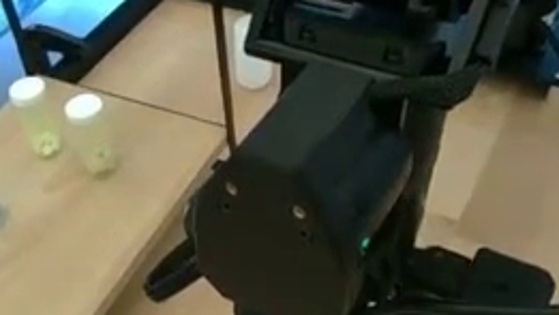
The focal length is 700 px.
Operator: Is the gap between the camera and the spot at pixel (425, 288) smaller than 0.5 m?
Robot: Yes.
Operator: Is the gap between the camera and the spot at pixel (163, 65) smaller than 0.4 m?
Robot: No.
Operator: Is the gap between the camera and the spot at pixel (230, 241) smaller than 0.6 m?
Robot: Yes.
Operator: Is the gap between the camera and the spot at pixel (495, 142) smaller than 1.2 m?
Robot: Yes.
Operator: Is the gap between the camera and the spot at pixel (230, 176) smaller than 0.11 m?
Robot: No.
